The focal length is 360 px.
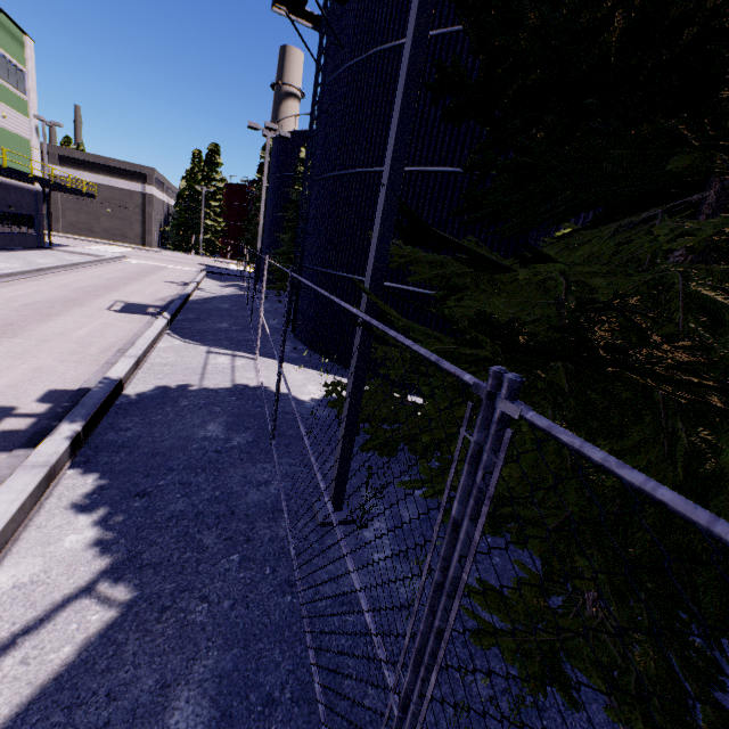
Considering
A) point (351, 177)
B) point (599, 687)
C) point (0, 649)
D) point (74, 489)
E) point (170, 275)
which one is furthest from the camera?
point (170, 275)

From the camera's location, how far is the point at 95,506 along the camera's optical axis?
195 inches

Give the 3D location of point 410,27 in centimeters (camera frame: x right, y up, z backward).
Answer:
(46, 335, -362)

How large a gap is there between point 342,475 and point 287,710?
7.89ft

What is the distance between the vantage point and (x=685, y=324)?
3.00 metres

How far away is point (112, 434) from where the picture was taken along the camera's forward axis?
665 cm

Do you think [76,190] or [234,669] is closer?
[234,669]

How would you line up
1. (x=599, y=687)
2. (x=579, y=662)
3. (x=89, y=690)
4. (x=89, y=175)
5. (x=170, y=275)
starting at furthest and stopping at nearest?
1. (x=89, y=175)
2. (x=170, y=275)
3. (x=89, y=690)
4. (x=579, y=662)
5. (x=599, y=687)

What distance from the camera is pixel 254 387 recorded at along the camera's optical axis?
9117 mm

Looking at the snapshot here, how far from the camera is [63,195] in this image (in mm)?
49000

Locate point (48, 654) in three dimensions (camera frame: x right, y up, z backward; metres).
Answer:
(-2.78, -2.55, -3.20)

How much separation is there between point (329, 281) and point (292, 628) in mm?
10465

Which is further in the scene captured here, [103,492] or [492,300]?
[103,492]

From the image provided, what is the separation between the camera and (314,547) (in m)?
4.50

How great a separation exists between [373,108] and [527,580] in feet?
39.1

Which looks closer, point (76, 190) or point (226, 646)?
point (226, 646)

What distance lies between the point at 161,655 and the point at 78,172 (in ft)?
213

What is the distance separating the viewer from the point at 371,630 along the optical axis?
2029mm

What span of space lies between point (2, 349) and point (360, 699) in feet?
36.8

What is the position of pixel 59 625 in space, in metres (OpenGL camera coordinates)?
(-2.88, -2.48, -3.45)

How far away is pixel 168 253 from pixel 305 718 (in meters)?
60.8

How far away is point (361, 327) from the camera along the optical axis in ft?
14.3

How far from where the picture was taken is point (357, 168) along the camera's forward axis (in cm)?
1110
